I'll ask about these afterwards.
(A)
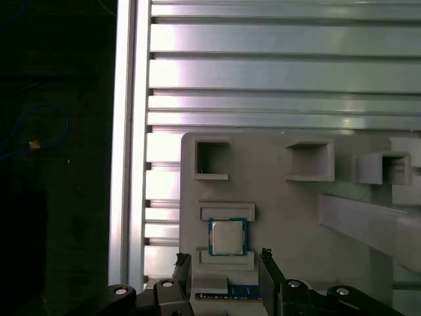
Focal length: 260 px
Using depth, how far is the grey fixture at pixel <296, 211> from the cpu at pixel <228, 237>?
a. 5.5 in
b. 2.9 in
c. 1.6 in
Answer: b. 2.9 in
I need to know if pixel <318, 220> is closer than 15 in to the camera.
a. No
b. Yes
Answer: b. Yes
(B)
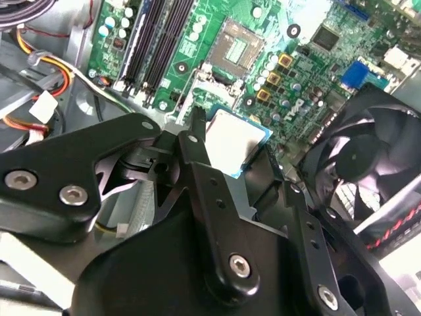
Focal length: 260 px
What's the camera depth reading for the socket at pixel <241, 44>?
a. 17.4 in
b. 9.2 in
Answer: b. 9.2 in
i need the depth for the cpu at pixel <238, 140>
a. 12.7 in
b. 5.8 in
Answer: b. 5.8 in
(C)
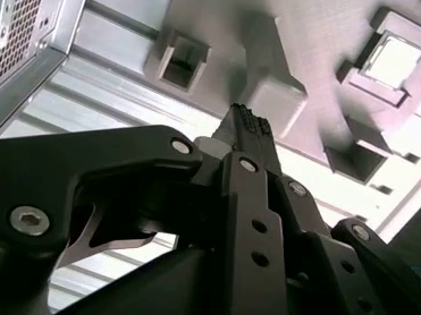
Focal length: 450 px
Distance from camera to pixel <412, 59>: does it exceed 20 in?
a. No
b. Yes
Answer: a. No
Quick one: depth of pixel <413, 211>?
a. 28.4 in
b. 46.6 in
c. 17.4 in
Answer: c. 17.4 in
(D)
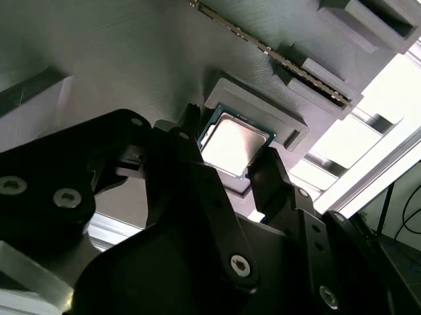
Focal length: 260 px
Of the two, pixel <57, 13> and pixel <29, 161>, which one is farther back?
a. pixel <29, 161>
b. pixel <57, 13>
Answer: b. pixel <57, 13>
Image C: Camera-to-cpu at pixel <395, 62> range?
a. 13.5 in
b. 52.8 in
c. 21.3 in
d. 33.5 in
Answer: a. 13.5 in
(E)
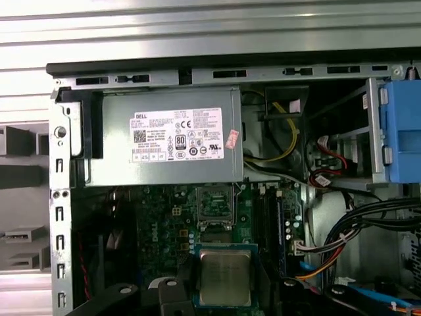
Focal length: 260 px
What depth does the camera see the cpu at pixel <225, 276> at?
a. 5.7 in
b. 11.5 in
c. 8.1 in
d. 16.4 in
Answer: a. 5.7 in
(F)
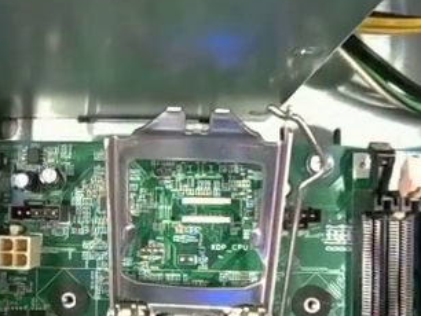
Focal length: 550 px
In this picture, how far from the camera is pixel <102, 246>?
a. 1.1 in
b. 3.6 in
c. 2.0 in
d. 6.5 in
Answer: d. 6.5 in
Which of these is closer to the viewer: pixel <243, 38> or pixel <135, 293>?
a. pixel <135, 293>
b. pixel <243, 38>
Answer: b. pixel <243, 38>
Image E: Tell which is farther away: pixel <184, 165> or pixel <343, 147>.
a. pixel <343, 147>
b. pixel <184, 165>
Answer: a. pixel <343, 147>
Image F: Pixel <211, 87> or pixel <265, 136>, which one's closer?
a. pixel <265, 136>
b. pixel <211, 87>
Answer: b. pixel <211, 87>
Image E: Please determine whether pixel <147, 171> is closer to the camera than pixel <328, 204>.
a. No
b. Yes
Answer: b. Yes
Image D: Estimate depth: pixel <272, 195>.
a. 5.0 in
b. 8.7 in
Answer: a. 5.0 in
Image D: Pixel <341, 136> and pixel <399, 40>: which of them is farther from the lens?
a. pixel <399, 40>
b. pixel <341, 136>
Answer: b. pixel <341, 136>
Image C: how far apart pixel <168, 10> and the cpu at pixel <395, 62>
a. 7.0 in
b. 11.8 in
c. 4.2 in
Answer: a. 7.0 in
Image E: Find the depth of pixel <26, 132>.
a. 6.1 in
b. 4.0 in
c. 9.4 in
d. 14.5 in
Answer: d. 14.5 in
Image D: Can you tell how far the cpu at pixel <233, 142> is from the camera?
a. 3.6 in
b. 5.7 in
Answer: b. 5.7 in
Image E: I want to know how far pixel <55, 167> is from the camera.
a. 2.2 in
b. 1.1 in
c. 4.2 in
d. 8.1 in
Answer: d. 8.1 in
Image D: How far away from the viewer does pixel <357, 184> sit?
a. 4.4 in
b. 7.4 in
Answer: b. 7.4 in
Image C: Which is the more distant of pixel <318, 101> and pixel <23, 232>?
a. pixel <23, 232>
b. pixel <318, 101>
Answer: b. pixel <318, 101>
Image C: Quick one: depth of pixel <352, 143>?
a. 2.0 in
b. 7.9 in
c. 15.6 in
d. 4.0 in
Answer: c. 15.6 in
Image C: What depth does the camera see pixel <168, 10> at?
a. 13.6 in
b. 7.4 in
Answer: a. 13.6 in
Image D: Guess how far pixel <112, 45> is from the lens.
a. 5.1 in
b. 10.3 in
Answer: a. 5.1 in
